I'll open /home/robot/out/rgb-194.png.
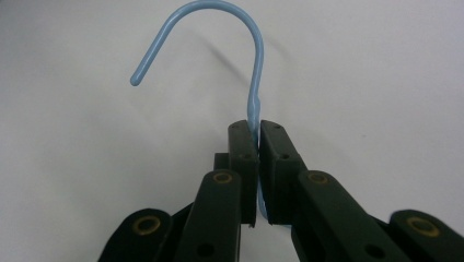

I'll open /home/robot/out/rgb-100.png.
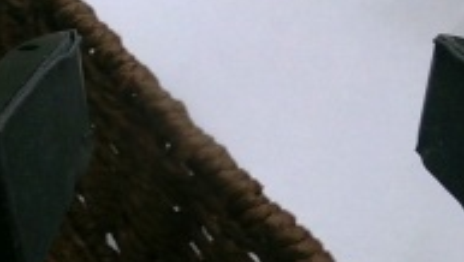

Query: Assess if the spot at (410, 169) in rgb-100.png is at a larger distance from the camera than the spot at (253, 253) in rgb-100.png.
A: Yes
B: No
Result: A
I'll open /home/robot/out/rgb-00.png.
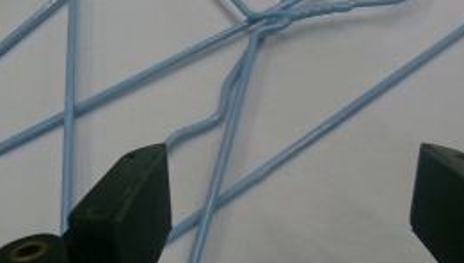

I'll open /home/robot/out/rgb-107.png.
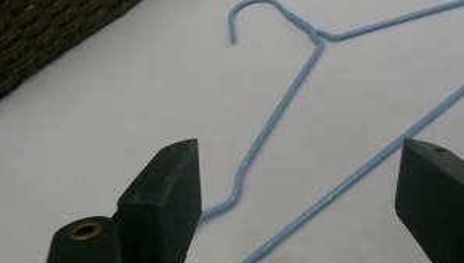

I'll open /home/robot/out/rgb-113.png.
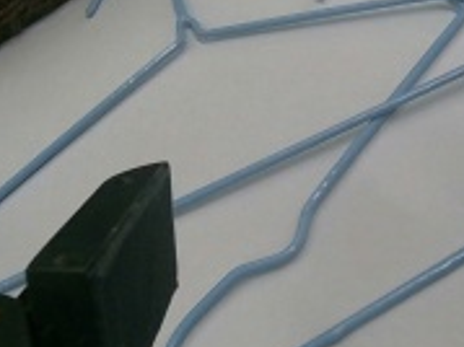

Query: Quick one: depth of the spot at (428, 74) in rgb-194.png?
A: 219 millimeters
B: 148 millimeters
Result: B
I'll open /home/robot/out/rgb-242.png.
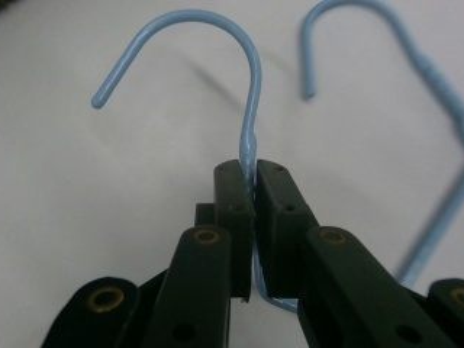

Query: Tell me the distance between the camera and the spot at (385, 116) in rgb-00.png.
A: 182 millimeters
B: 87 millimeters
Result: A
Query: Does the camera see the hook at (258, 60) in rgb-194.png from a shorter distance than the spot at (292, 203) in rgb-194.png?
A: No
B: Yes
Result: A
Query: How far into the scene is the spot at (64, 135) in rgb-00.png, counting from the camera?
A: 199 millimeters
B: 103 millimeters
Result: A
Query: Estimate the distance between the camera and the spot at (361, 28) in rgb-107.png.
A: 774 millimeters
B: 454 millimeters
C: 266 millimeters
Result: C
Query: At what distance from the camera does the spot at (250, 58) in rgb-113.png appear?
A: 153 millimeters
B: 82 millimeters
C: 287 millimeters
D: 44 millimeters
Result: C
